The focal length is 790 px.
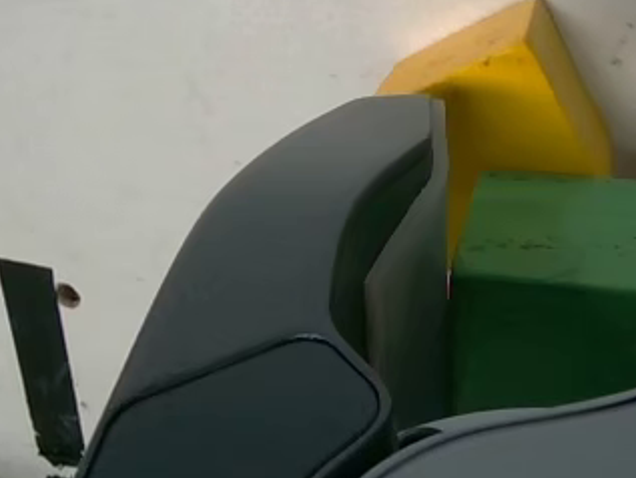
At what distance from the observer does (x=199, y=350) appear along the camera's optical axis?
0.080 metres

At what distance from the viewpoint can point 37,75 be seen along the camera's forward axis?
227 mm

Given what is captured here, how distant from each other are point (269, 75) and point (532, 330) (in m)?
0.111

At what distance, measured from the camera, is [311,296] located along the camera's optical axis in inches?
3.26

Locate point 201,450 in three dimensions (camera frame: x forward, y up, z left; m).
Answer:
(0.070, -0.018, 0.010)

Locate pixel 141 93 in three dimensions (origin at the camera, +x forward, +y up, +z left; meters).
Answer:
(0.219, 0.040, 0.047)

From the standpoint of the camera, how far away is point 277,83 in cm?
20.4

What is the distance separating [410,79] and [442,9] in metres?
0.025

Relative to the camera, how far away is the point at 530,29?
0.151 m

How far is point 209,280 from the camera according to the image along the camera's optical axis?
0.088 metres

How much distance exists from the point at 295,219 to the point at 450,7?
0.106 m

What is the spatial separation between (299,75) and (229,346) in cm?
13.3

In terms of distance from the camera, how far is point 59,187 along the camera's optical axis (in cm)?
24.4

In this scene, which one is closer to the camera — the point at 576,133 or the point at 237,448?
the point at 237,448

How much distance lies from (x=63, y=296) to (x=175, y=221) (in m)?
0.055

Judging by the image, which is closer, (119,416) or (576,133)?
(119,416)

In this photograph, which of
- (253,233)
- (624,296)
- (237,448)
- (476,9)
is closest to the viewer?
(237,448)

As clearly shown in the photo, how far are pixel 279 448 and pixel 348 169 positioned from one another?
0.137ft

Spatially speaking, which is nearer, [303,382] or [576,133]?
[303,382]

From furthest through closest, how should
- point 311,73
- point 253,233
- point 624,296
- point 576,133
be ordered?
1. point 311,73
2. point 576,133
3. point 624,296
4. point 253,233

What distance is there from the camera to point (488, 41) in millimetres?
157

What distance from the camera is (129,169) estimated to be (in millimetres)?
233

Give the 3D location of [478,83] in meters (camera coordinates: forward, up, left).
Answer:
(0.150, 0.030, -0.031)
